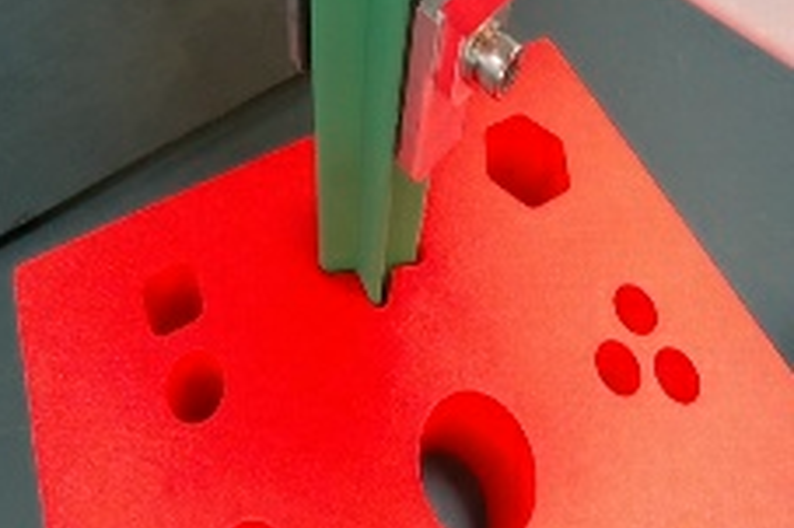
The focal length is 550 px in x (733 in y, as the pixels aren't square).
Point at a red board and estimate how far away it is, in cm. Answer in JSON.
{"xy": [208, 403], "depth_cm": 17.9}
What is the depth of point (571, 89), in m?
0.231
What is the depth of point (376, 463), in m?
0.160
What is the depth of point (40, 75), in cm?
23.6
